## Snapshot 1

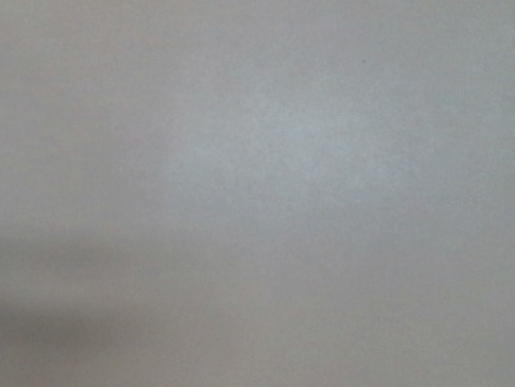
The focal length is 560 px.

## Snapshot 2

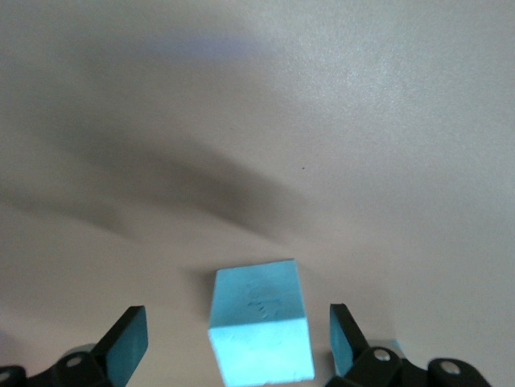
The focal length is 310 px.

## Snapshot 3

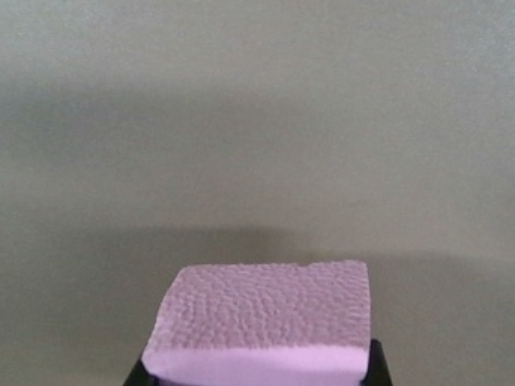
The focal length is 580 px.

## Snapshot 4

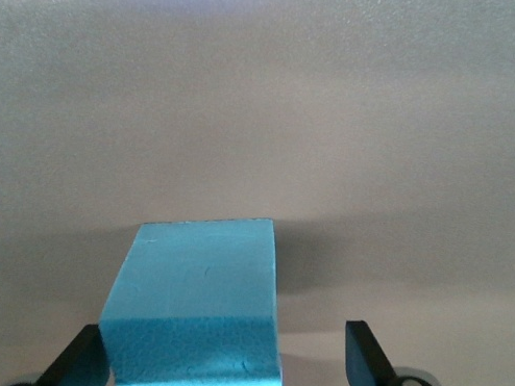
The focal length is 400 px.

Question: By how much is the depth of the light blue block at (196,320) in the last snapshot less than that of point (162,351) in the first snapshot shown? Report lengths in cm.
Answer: 45.0 centimeters

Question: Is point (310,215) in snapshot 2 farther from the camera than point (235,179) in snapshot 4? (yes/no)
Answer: yes

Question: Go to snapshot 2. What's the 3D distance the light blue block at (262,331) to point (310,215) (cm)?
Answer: roughly 8.3 centimeters

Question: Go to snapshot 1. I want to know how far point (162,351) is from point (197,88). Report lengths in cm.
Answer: roughly 27.6 centimeters

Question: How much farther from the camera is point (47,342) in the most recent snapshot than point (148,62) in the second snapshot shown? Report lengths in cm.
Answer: 3.4 centimeters

